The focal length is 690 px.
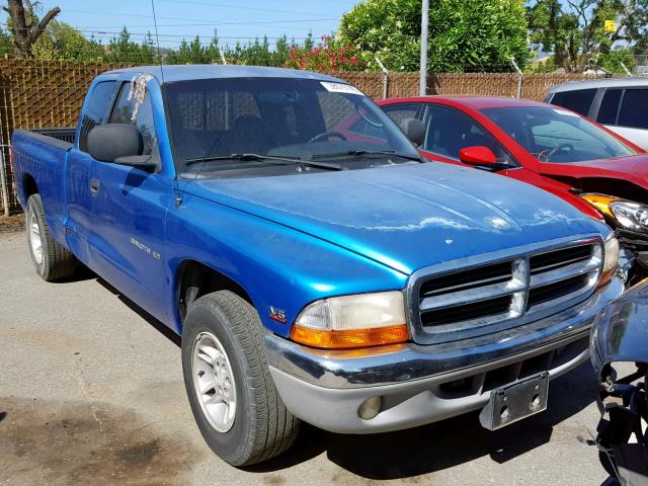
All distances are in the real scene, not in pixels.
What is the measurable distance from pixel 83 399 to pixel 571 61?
1326 inches

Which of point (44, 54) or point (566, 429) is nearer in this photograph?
point (566, 429)

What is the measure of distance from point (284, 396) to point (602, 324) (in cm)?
126

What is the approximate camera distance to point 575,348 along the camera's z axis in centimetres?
327

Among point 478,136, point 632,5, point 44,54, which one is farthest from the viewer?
point 632,5

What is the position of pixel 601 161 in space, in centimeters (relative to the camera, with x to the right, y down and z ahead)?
(226, -66, 559)

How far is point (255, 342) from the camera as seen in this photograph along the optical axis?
9.70 feet

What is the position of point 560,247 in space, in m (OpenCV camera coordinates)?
(1.07, 0.02, 3.12)

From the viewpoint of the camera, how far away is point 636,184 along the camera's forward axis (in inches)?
197

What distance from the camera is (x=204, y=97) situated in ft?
13.3

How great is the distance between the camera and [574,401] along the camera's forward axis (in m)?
4.05

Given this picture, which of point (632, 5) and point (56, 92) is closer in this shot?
point (56, 92)

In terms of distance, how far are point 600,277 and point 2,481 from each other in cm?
303

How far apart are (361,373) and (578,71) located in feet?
102

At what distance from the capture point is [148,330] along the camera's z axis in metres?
5.21

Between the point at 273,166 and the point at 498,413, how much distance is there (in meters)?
1.80

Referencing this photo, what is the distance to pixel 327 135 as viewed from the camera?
4.23 m

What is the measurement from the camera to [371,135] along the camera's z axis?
4.45 meters

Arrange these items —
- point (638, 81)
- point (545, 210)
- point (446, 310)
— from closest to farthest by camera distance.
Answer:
point (446, 310)
point (545, 210)
point (638, 81)

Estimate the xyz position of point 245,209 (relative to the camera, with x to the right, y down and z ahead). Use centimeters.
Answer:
(-36, -16, 320)

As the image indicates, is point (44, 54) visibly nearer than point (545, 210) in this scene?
No

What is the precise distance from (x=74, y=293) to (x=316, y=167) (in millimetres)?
3240

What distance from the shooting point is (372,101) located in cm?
483
